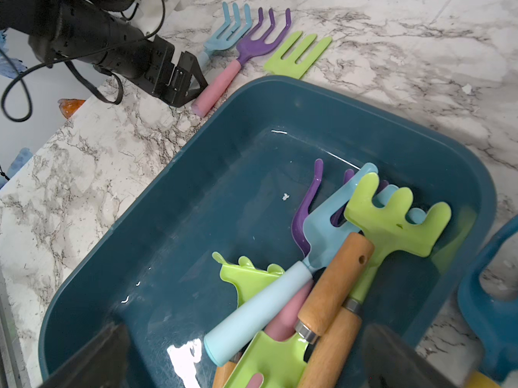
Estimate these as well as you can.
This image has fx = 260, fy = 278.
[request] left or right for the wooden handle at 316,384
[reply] The answer is right.
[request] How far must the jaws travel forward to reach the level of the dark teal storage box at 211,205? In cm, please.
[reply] About 21.2 centimetres, forward only.
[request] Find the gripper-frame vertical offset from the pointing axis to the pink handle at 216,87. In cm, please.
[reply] The gripper's vertical error to the pink handle at 216,87, expressed in its own frame, is 5.2 centimetres up.
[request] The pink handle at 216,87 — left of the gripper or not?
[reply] Yes
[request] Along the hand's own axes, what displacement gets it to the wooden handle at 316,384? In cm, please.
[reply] In the gripper frame, the offset from the fingertips to the wooden handle at 316,384 is 5.7 centimetres to the right, 11.0 centimetres down and 4.9 centimetres forward.
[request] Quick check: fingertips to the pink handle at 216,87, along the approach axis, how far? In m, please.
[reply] About 0.353 metres, forward only.
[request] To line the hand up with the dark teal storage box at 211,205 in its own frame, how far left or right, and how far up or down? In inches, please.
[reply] Shift 1.3 inches to the left and 2.4 inches down.
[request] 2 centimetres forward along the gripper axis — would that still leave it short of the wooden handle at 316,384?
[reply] Yes
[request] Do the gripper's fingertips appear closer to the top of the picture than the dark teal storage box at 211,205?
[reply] No.
